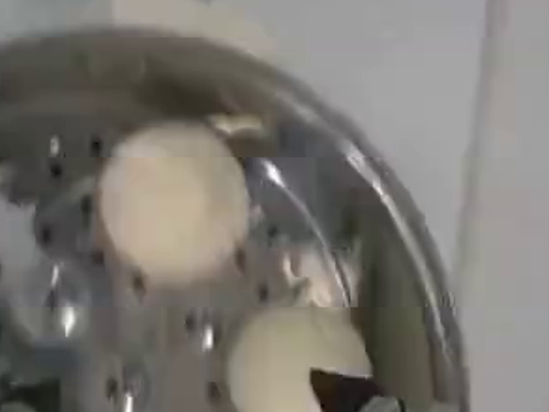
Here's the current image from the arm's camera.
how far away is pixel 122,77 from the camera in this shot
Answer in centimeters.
Looks like 27.0 cm.
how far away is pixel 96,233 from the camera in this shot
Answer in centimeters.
Looks like 29.1 cm.
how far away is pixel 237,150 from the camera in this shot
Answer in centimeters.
Looks like 30.7 cm.
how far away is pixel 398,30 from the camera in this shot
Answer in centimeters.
Looks like 60.1 cm.
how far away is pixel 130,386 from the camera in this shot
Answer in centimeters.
Looks like 28.6 cm.
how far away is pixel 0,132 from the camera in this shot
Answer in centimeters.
Looks like 27.6 cm.
